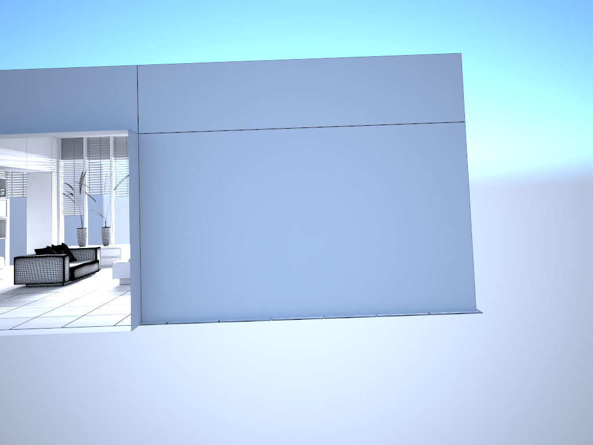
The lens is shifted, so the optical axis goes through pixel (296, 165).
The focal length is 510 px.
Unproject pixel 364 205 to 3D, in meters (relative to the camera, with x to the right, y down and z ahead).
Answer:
(0.80, 0.47, 6.02)

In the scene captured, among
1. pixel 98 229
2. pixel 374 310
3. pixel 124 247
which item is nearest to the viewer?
pixel 374 310

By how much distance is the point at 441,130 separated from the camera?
19.9 feet

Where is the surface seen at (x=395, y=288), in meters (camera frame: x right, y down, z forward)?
(1.16, 1.44, 5.96)

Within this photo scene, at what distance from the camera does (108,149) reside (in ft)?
41.5

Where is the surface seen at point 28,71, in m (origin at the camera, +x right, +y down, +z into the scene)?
(-3.23, -1.13, 6.15)

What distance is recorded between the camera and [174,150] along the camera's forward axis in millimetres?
6075

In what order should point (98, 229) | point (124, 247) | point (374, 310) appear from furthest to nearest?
1. point (98, 229)
2. point (124, 247)
3. point (374, 310)

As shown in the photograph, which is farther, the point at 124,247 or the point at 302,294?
the point at 124,247

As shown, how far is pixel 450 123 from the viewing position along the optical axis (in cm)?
608

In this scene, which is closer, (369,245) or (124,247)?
(369,245)

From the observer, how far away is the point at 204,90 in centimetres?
612

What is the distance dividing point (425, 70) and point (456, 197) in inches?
60.9

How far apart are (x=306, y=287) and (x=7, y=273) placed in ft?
27.0

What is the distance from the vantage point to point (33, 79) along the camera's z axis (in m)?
6.14

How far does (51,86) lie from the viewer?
6136mm

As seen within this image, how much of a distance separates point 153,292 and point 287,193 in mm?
1950

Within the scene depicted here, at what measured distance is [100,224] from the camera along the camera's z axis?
2415 centimetres

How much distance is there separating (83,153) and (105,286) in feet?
15.3

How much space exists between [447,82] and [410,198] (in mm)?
1457

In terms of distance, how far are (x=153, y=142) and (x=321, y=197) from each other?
211 centimetres

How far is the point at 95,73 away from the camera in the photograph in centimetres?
614

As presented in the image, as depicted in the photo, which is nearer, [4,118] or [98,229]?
[4,118]
